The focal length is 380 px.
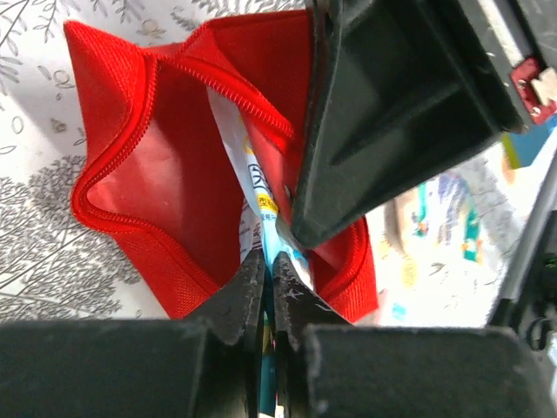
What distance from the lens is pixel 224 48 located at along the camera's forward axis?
137 millimetres

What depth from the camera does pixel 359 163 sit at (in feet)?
0.451

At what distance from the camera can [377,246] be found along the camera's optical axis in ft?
0.925

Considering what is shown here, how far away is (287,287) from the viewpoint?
0.338 feet

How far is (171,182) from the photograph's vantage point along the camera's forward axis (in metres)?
0.173

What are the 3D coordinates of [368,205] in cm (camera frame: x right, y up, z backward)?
(3.4, 0.1, -14.2)

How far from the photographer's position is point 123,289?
0.577 ft

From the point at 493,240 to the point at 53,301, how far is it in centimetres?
39.2

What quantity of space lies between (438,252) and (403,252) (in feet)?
0.106

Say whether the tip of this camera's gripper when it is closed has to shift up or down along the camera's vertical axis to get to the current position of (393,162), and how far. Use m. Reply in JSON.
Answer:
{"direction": "up", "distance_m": 0.037}

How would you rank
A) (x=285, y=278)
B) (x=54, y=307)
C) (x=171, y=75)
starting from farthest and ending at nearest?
1. (x=54, y=307)
2. (x=171, y=75)
3. (x=285, y=278)

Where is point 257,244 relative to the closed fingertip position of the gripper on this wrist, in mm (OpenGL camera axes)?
(-4, 7, 8)

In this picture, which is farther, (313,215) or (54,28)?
(54,28)

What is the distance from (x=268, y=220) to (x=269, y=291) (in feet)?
0.105

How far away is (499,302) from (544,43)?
346 mm

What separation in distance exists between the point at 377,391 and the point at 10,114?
187mm

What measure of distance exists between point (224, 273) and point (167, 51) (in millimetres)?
99

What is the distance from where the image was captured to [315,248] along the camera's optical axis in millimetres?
162

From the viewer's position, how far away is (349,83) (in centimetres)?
12.7

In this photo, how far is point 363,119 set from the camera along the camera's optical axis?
13.2 centimetres

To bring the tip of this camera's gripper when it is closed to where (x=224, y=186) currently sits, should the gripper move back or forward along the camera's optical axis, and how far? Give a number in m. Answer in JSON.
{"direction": "forward", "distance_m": 0.027}

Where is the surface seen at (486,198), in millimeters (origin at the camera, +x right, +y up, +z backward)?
(215, 10, -388)

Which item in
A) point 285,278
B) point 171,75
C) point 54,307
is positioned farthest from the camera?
point 54,307

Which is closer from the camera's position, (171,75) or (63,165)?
(171,75)

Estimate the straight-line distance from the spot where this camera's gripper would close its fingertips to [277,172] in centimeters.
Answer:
3.5

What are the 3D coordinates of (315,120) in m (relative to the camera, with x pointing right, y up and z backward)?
(0.013, 0.030, -0.128)
